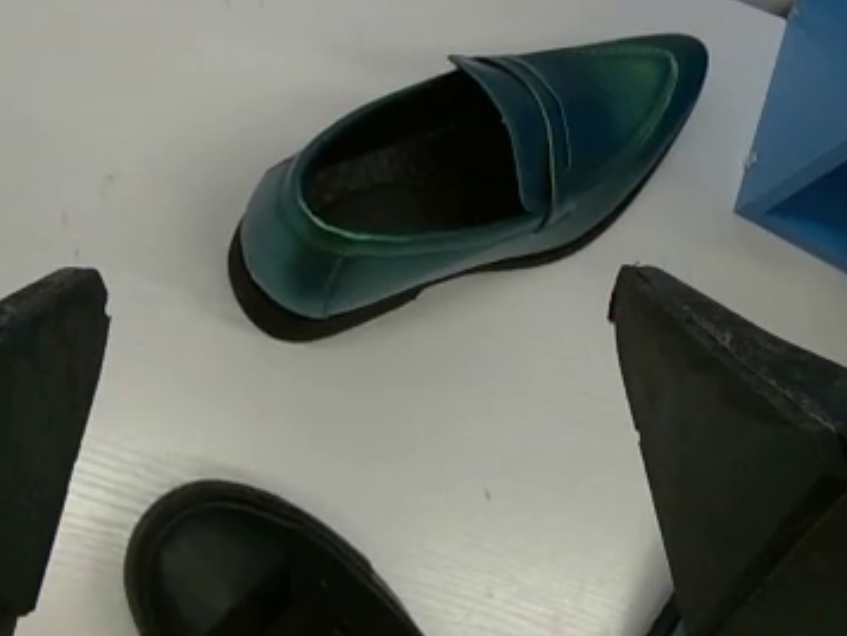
<question>Which is it in the photo: is the dark green leather-look loafer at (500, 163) to the left or to the right of the black shoe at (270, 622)?</question>
<answer>Right</answer>
<question>To put the dark green leather-look loafer at the black shoe, which way in the frame must it move? Answer with up or down.</question>
<answer>Down</answer>
<question>Determine whether a 40 cm forward translation of the gripper moves the fingertips beyond the point level with the dark green leather-look loafer.</question>
<answer>Yes</answer>
